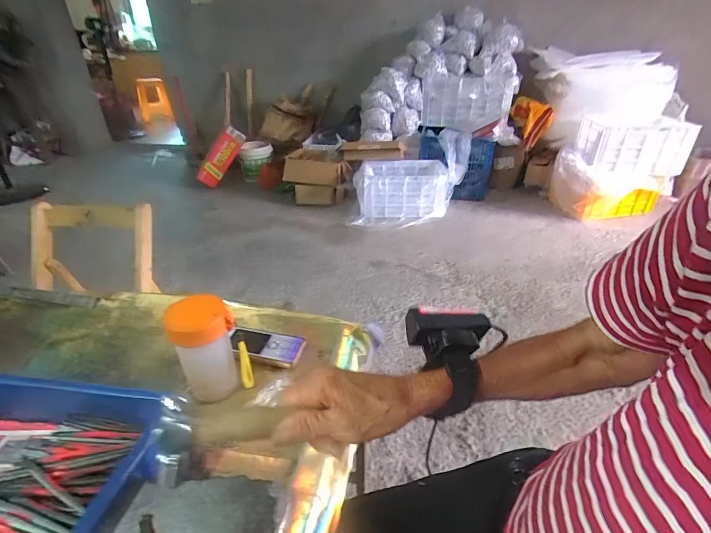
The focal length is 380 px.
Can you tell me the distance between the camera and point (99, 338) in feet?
2.00

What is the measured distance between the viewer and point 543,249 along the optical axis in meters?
1.96

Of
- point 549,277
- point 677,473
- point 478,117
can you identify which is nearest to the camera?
point 677,473

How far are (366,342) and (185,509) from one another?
1.136ft

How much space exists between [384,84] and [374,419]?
274.6cm

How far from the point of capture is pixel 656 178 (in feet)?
6.71

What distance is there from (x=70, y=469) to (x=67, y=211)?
36.95 inches

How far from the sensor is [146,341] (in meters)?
0.61

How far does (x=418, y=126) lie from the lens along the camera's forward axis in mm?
2736

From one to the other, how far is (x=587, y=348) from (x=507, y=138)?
239.0 centimetres

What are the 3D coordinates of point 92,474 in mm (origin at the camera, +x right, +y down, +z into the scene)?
(-259, 205, 374)

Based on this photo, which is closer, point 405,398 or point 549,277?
point 405,398

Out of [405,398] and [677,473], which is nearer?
[677,473]

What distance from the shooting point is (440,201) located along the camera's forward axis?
2.43m

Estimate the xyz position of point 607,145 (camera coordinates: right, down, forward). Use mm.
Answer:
(1340, -643, 2023)

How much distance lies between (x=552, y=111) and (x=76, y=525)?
2.71 metres

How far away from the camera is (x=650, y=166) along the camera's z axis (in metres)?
2.00

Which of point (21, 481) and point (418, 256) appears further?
point (418, 256)

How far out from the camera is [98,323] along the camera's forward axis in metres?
0.64

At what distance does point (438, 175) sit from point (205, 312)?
2094mm

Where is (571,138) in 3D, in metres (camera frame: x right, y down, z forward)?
(1.250, -0.738, 2.202)

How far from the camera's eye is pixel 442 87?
262.4 cm

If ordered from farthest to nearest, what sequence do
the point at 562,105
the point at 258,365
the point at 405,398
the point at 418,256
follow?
the point at 562,105 > the point at 418,256 > the point at 258,365 > the point at 405,398
